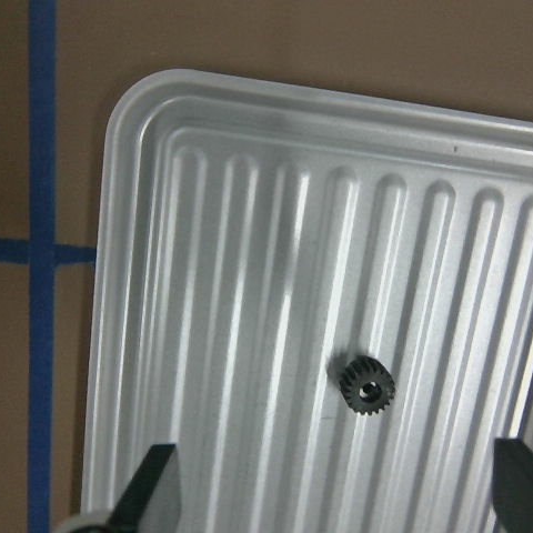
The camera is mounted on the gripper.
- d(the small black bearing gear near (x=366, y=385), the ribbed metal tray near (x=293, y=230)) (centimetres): 7.1
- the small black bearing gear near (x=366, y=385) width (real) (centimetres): 2.0
